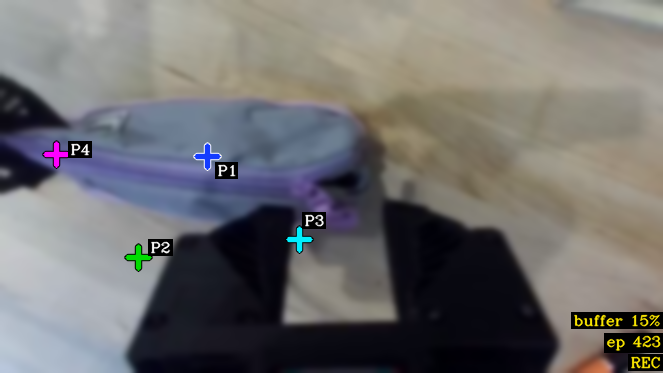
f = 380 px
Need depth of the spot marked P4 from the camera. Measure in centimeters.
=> Approximately 19.6 centimeters
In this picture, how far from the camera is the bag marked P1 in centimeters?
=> Approximately 18.7 centimeters
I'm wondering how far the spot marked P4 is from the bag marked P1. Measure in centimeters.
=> Approximately 8.2 centimeters
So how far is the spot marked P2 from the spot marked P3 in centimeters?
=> Approximately 13.3 centimeters
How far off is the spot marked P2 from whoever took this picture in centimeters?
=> Approximately 30.3 centimeters
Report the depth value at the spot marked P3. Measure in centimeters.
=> Approximately 28.2 centimeters
